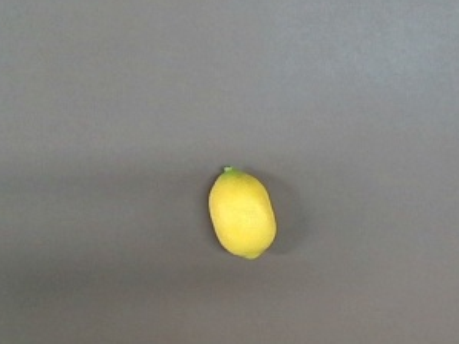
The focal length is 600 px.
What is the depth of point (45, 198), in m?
0.61
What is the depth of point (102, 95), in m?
0.59
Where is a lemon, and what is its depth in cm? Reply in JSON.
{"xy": [241, 212], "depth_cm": 56.7}
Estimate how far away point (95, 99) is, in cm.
58.9
